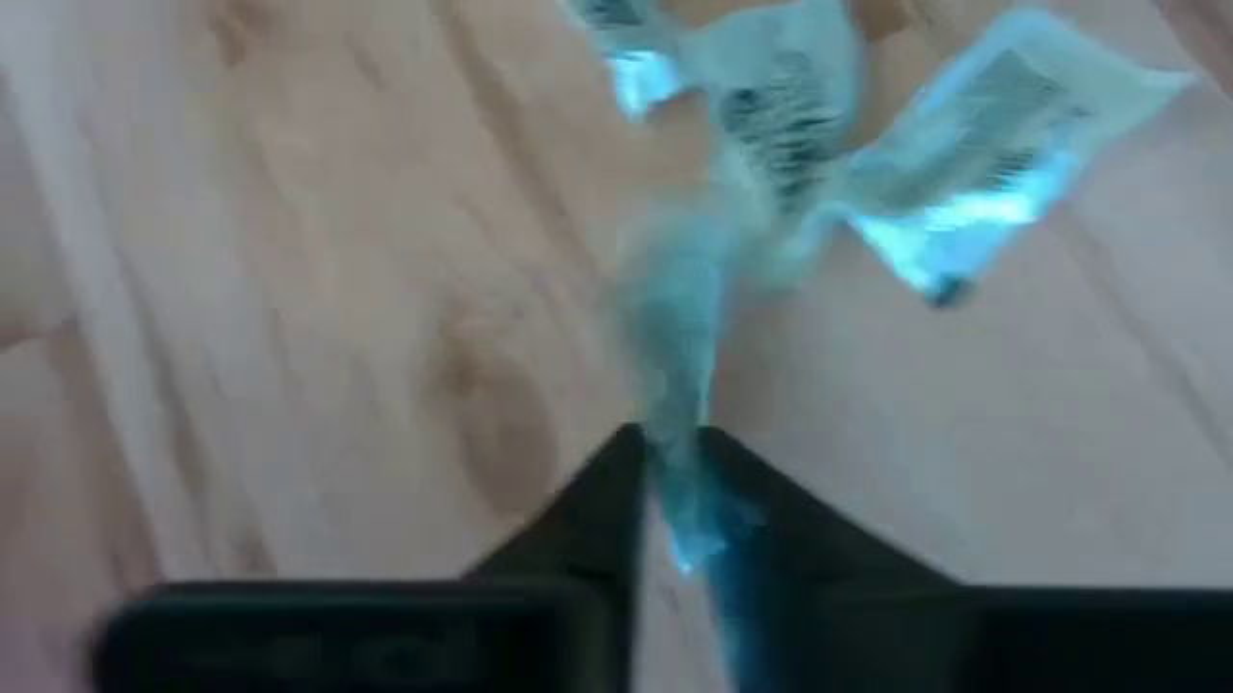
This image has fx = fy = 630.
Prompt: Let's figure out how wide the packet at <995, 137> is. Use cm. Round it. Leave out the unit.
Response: 3

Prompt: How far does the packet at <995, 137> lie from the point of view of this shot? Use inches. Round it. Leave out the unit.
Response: 5

